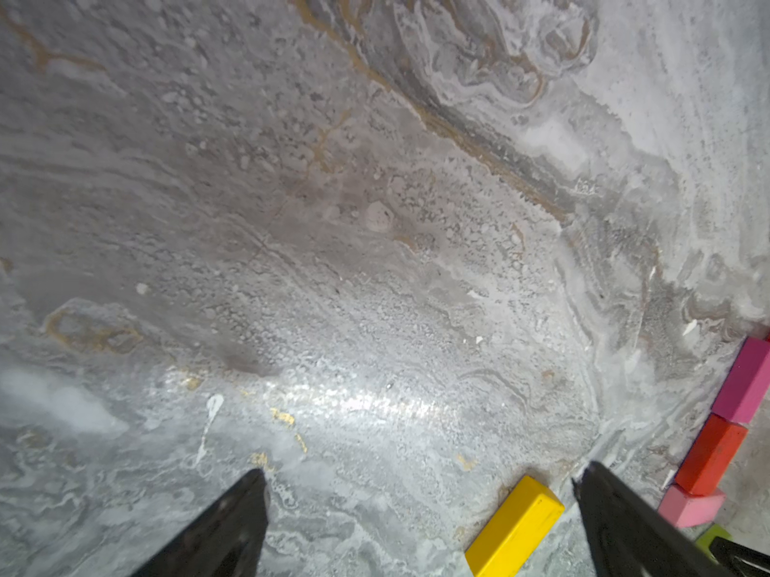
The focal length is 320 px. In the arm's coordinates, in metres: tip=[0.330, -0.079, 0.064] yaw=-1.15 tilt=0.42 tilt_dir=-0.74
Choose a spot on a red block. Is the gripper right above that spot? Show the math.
Red block: at (713, 449)
Where the gripper would land: (382, 387)
Gap right in the image ≈ 0.252 m
Gap up in the image ≈ -0.103 m
Image right, in the arm's axes = (cos(yaw), sin(yaw)) = (cos(-1.15), sin(-1.15)) = (0.408, -0.913)
Image up, in the arm's axes = (-sin(yaw), cos(yaw)) = (0.913, 0.408)
Move = gap right × image right + gap up × image up = 0.252 × (0.408, -0.913) + (-0.103) × (0.913, 0.408) = (0.009, -0.272) m
Target = tip + move = (0.330, -0.079) + (0.009, -0.272) = (0.339, -0.351) m
Distance to move = √(0.009² + (-0.272)²) = 0.272 m
Lined up (within 0.02 m)? 0.272 ≥ 0.02, so no
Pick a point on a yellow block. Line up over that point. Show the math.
Yellow block: at (531, 509)
Where the gripper would land: (382, 387)
Gap right in the image ≈ 0.078 m
Gap up in the image ≈ -0.084 m
Image right, in the arm's axes = (cos(yaw), sin(yaw)) = (cos(-1.15), sin(-1.15)) = (0.408, -0.913)
Image up, in the arm's axes = (-sin(yaw), cos(yaw)) = (0.913, 0.408)
Move = gap right × image right + gap up × image up = 0.078 × (0.408, -0.913) + (-0.084) × (0.913, 0.408) = (-0.045, -0.105) m
Target = tip + move = (0.330, -0.079) + (-0.045, -0.105) = (0.285, -0.184) m
Distance to move = √((-0.045)² + (-0.105)²) = 0.114 m
Already lined up (within 0.02 m)? 0.114 ≥ 0.02, so no
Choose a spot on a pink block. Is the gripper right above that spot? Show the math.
Pink block: at (758, 361)
Where the gripper would land: (382, 387)
Gap right in the image ≈ 0.272 m
Gap up in the image ≈ -0.035 m (measured parallel to the ground, though from here the point appears above the landing spot)
Image right, in the arm's axes = (cos(yaw), sin(yaw)) = (cos(-1.15), sin(-1.15)) = (0.408, -0.913)
Image up, in the arm's axes = (-sin(yaw), cos(yaw)) = (0.913, 0.408)
Move = gap right × image right + gap up × image up = 0.272 × (0.408, -0.913) + (-0.035) × (0.913, 0.408) = (0.079, -0.263) m
Target = tip + move = (0.330, -0.079) + (0.079, -0.263) = (0.409, -0.342) m
Distance to move = √(0.079² + (-0.263)²) = 0.275 m
Lined up (within 0.02 m)? 0.275 ≥ 0.02, so no
